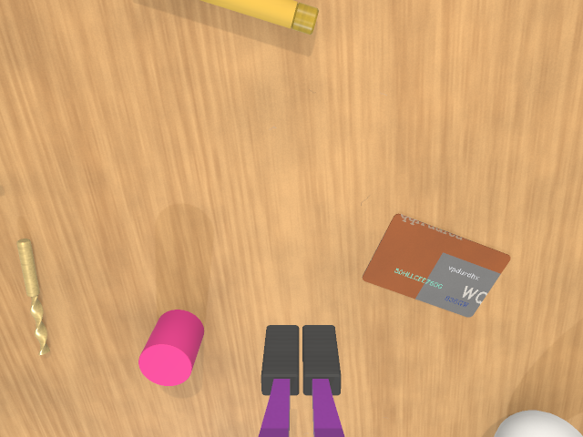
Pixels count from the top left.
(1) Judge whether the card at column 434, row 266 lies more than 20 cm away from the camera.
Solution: Yes
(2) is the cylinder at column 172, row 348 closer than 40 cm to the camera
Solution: Yes
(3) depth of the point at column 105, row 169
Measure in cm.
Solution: 26.9
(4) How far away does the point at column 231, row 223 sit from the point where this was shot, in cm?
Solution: 28.2
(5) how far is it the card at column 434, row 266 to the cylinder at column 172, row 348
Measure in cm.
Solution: 18.2
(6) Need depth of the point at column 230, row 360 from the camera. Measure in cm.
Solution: 32.7
